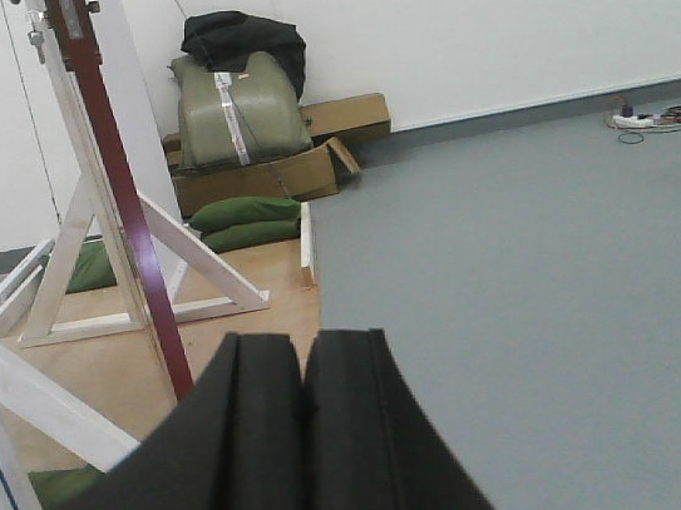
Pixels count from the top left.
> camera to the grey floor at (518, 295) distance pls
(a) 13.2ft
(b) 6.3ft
b
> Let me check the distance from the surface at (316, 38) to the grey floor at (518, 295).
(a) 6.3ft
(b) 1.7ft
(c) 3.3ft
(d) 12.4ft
a
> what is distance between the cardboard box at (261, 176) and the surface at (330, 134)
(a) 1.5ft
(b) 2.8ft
a
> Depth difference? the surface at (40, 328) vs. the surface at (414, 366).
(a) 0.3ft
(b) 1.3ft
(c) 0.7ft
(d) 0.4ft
b
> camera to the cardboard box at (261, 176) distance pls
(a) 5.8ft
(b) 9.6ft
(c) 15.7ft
b
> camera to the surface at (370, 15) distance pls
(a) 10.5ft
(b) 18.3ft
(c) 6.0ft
a
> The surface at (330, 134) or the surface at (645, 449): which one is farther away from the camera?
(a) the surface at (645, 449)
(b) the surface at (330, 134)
b
